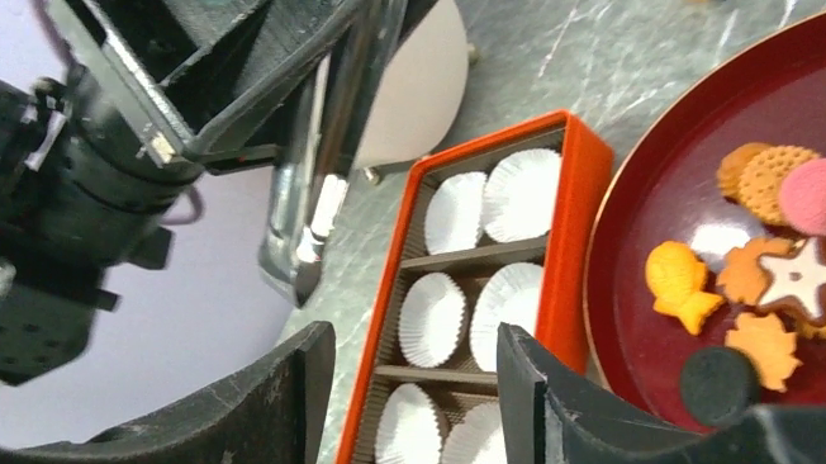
**Question:** Which horizontal direction in the frame should the gripper slide to get away from the white star?
**Answer:** left

**Question:** quick one: in the image, would the dark round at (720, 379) go down or up to get to the white star?
**Answer:** up

**Question:** What's the sideways direction that gets the gripper in line with the dark round?
**Answer:** right

